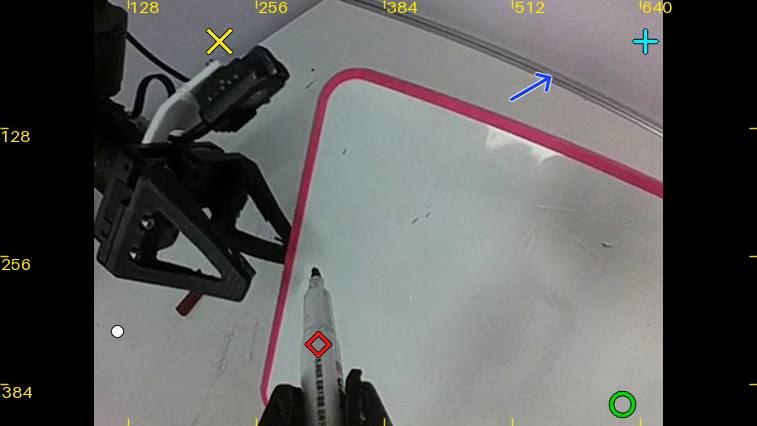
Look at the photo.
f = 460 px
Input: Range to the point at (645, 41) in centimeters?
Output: That's 46.8 centimeters.
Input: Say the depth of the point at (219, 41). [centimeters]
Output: It's about 65.7 centimeters away.
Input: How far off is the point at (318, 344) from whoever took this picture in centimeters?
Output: Estimated at 10.7 centimeters.
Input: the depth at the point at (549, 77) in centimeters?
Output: It's about 57.7 centimeters away.
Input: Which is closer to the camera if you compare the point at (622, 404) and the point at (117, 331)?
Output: The point at (622, 404) is nearer.
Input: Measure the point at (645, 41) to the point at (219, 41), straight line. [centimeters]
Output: I'd say 61.3 centimeters.
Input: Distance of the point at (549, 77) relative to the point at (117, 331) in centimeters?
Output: Roughly 61.7 centimeters in a straight line.
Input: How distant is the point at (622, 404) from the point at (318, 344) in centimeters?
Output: Approximately 17.6 centimeters.
